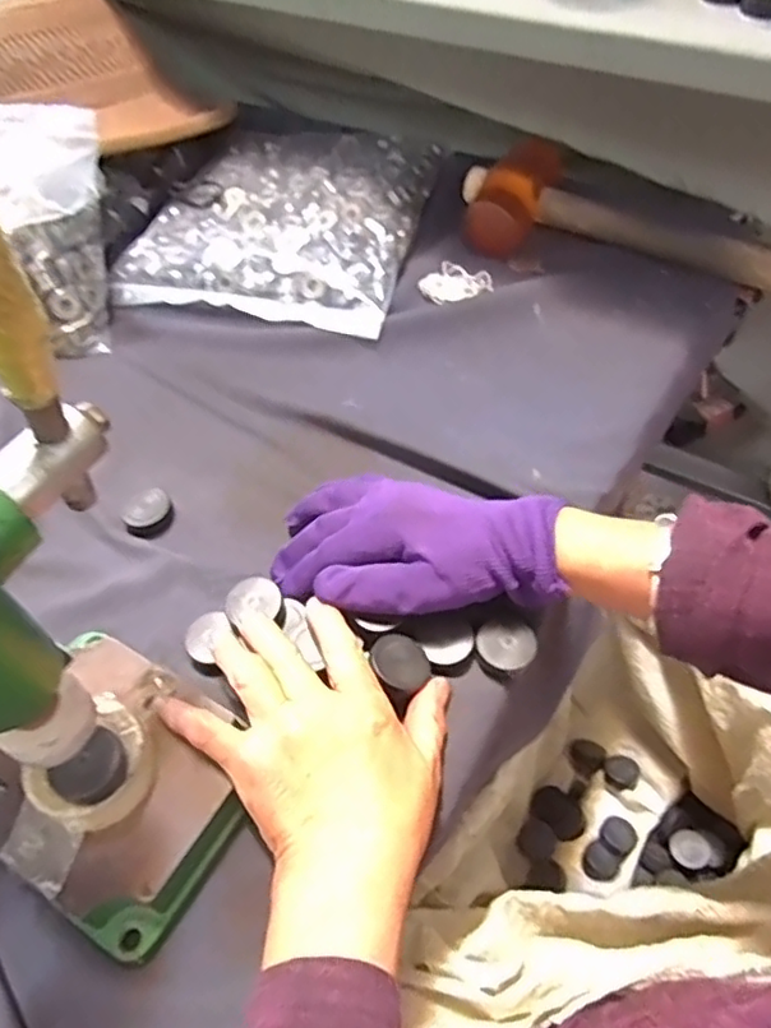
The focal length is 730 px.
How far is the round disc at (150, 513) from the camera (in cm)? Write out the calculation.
Opposite edges: (128, 533), (169, 496)
Actual size ≈ 3.6 cm
Size in the image = sqrt((169 - 128)^2 + (533 - 496)^2) = 55 px
Distance = focal length * actual size / size in the image = 730 * 3.6 / 55 = 47.8 cm
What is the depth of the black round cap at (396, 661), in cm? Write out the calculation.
Opposite edges: (381, 636), (418, 691)
Actual size ≈ 3.6 cm
Size in the image = sqrt((418 - 381)^2 + (691 - 636)^2) = 66 px
Distance = focal length * actual size / size in the image = 730 * 3.6 / 66 = 39.8 cm
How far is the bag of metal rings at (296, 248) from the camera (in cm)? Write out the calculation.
Opposite edges: (116, 260), (392, 299)
Actual size ≈ 25.1 cm
Size in the image = sqrt((392 - 116)^2 + (299 - 260)^2) = 279 px
Distance = focal length * actual size / size in the image = 730 * 25.1 / 279 = 65.7 cm
